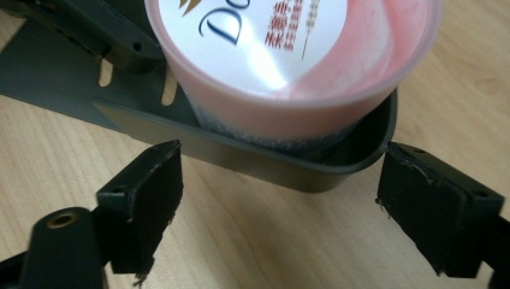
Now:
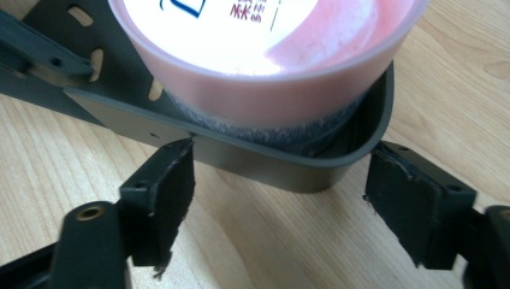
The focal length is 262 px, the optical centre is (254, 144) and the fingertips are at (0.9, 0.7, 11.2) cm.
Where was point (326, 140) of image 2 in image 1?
[334, 146]
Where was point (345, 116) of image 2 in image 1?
[354, 126]
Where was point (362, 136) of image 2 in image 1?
[367, 144]
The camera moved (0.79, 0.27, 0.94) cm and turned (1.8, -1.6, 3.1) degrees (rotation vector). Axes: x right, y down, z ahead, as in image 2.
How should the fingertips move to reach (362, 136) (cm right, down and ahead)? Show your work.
Match in image 1: (367, 144)
Lens distortion: small, but the shift is too small to rely on once the turn is undone
Estimated depth ~ 9.6 cm
Right of the camera = (x - centre x) * depth / focal length = (362 - 254) * 9.6 / 262 = 4.0 cm
Down from the camera = (y - centre y) * depth / focal length = (136 - 144) * 9.6 / 262 = -0.3 cm
Offset = (right, down, depth) - fingertips = (4.0, -0.3, 9.6) - (0.9, 0.7, 11.2) = (3.1, -1.0, -1.6) cm
Is that point where the fingertips would close? maybe
